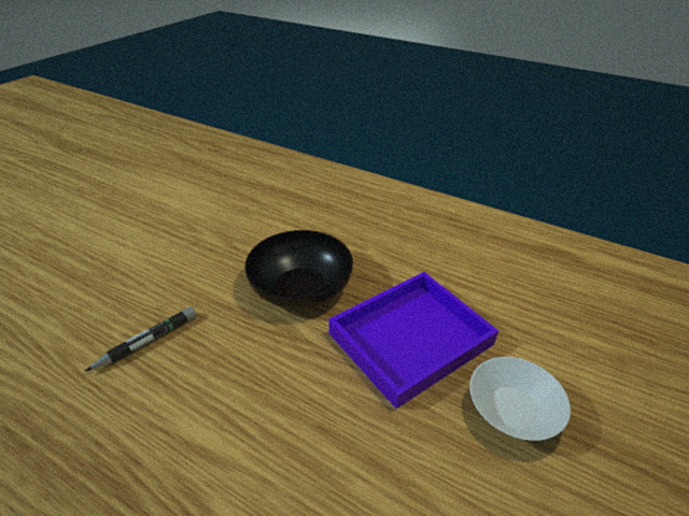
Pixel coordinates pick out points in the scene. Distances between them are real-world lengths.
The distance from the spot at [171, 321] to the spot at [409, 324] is 27 centimetres.
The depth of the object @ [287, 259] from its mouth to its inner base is 4 centimetres.
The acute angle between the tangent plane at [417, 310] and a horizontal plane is 0 degrees.
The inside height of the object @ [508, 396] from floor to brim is 2 centimetres.
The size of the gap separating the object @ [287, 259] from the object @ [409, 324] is 2 centimetres.
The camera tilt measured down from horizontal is 39 degrees.
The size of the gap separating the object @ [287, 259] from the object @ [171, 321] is 7 centimetres.
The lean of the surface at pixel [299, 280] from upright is 90 degrees.
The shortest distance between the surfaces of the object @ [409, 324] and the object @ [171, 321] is 16 centimetres.
